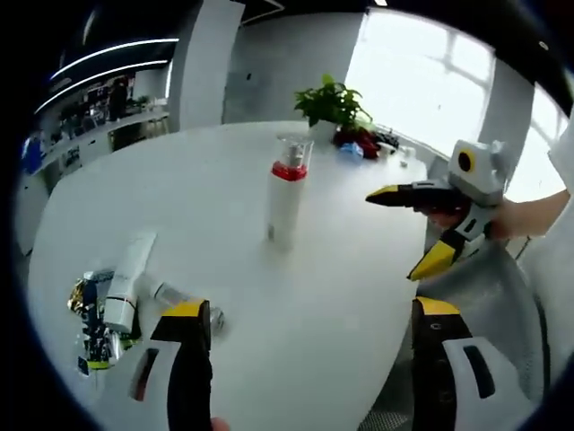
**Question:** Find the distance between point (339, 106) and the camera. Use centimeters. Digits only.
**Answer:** 81

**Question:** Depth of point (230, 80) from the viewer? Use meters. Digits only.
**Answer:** 2.48

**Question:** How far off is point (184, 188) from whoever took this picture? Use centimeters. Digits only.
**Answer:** 37

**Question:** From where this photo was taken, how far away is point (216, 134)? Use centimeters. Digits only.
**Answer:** 78

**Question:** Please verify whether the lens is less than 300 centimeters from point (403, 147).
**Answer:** Yes

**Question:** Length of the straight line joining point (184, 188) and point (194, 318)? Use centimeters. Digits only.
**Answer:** 39

